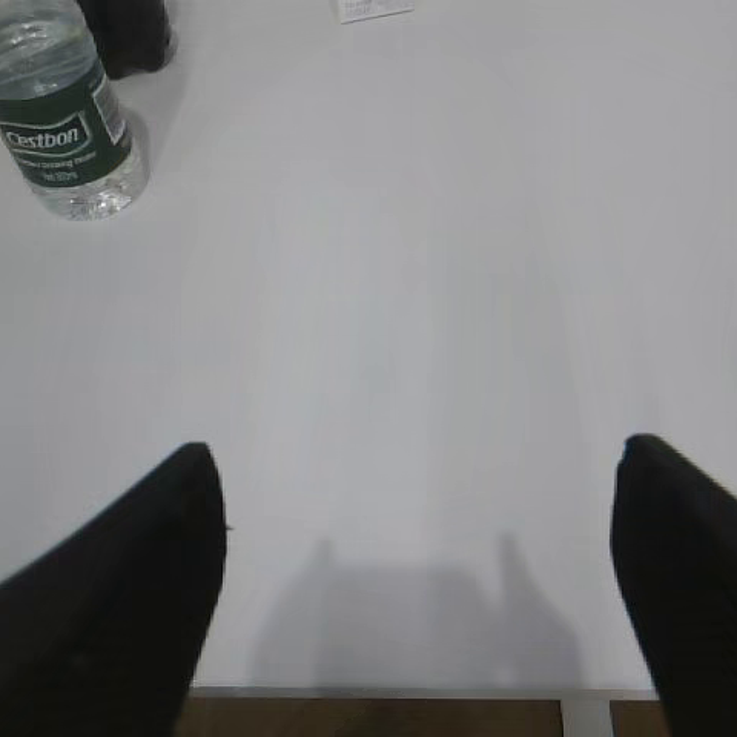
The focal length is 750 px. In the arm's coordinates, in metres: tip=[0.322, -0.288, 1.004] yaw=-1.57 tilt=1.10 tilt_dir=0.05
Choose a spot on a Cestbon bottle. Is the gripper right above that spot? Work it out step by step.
Cestbon bottle: at (57, 115)
Where the gripper would land: (463, 724)
Offset right in the picture ≈ -0.164 m
Offset up in the picture ≈ 0.231 m
Picture right, in the arm's axes = (cos(yaw), sin(yaw)) = (cos(-1.57), sin(-1.57)) = (0.001, -1.000)
Picture up, in the arm's axes = (-sin(yaw), cos(yaw)) = (1.000, 0.001)
Move = offset right × picture right + offset up × picture up = -0.164 × (0.001, -1.000) + 0.231 × (1.000, 0.001) = (0.231, 0.164) m
Goal = tip + move = (0.322, -0.288) + (0.231, 0.164) = (0.553, -0.124) m
Distance to move = √(0.231² + 0.164²) = 0.283 m
Lined up (within 0.02 m)? 0.283 ≥ 0.02, so no
